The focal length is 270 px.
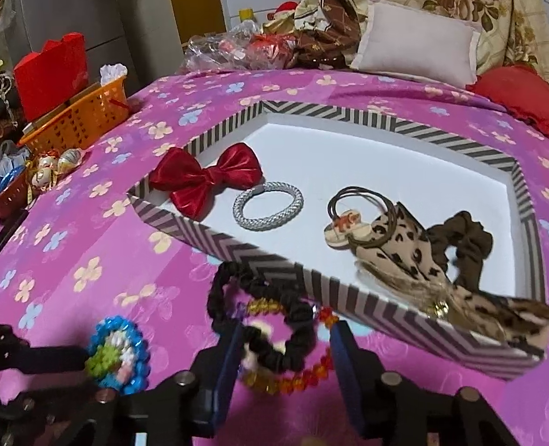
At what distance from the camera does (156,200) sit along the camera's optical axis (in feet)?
0.816

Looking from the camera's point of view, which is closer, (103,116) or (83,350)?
(83,350)

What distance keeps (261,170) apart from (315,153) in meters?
0.068

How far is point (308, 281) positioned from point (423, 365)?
8.1 centimetres

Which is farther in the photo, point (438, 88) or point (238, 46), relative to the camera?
point (238, 46)

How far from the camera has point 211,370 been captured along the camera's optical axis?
0.259 ft

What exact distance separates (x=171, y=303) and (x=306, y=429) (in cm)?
12.0

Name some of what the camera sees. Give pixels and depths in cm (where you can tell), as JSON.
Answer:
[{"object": "orange basket", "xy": [76, 119], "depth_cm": 46.4}, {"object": "white cushion", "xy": [420, 44], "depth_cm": 61.6}, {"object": "brown scrunchie", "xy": [470, 238], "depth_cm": 13.8}, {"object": "leopard bow", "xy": [406, 247], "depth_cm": 14.9}, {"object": "silver bracelet", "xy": [267, 206]}, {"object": "red foil dish", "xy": [9, 194]}]

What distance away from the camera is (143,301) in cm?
17.5

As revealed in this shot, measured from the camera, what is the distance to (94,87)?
484 millimetres

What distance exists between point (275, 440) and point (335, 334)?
2.53 inches

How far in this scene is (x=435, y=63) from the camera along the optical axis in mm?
600

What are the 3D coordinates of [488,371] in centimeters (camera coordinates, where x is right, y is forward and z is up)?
(11.9, 9.6, -7.7)

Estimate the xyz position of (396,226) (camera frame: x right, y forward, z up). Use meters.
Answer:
(0.079, 0.163, 0.000)

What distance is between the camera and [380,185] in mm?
230

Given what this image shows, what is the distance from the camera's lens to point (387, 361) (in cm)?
12.3

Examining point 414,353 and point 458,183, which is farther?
point 458,183

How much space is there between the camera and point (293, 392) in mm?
118
